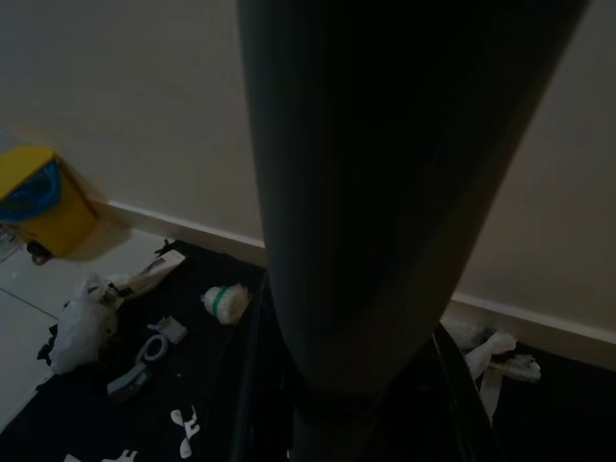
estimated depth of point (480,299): 63.1 centimeters
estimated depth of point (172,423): 66.0 centimeters
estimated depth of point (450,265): 6.0 centimeters
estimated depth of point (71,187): 99.6 centimeters
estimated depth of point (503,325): 63.5 centimeters
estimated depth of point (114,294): 83.4 centimeters
